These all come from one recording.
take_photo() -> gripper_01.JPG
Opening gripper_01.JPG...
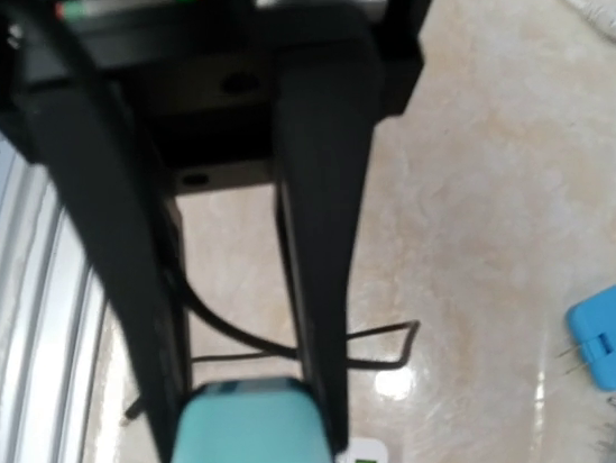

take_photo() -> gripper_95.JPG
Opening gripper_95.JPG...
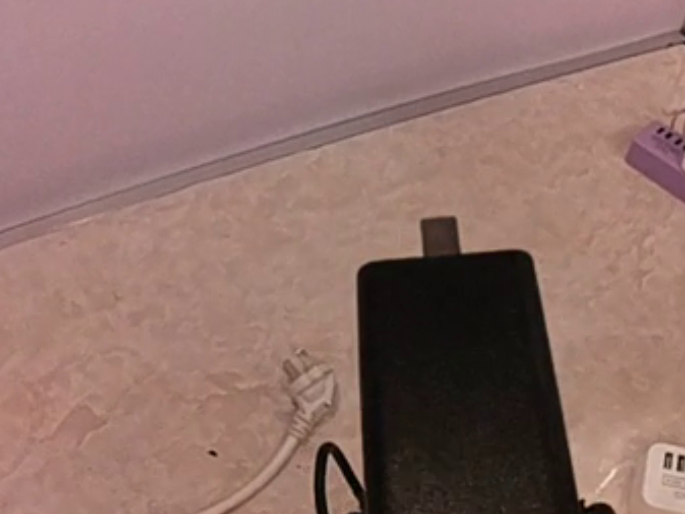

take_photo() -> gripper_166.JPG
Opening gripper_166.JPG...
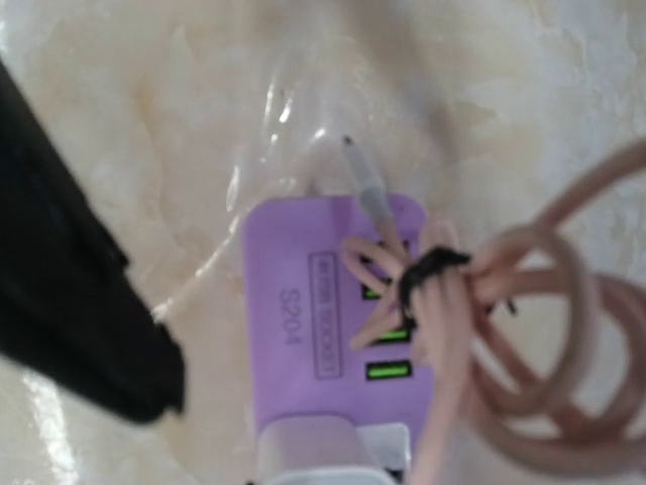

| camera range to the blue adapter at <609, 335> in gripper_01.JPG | 35.6 centimeters |
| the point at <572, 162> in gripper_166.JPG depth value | 16.5 centimeters |
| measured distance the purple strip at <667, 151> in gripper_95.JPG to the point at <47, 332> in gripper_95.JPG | 57.0 centimeters |
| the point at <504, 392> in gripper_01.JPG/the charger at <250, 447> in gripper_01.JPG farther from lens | the point at <504, 392> in gripper_01.JPG |
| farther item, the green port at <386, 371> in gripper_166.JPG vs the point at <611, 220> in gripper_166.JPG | the point at <611, 220> in gripper_166.JPG |
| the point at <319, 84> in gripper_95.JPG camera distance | 67.3 centimeters |
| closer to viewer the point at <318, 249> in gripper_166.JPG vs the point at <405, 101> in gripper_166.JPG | the point at <318, 249> in gripper_166.JPG |
